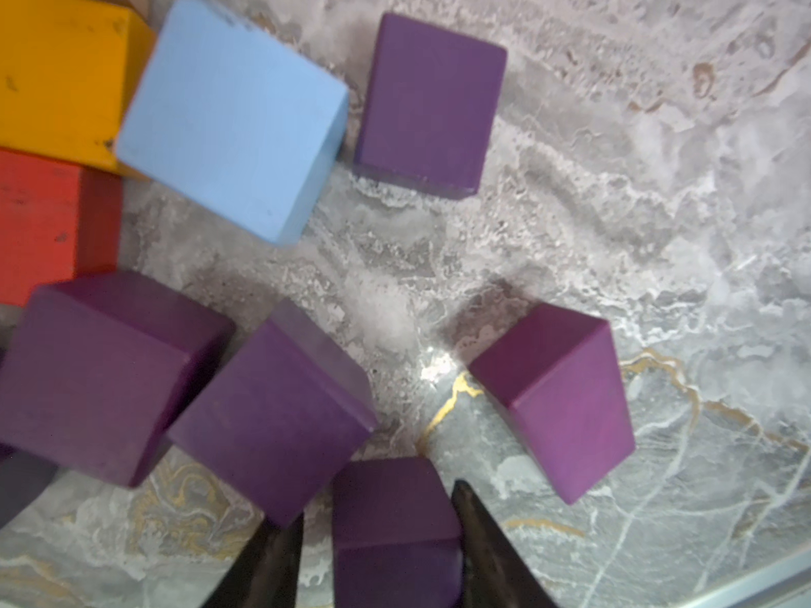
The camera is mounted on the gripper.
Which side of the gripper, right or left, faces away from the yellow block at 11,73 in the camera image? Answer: right
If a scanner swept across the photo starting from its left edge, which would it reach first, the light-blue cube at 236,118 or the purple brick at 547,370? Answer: the light-blue cube
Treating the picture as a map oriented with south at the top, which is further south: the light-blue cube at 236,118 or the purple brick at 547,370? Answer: the light-blue cube
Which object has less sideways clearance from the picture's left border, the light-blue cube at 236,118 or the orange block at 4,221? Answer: the orange block
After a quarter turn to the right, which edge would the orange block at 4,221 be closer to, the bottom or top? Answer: top
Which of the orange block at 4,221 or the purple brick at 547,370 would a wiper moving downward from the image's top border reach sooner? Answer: the orange block
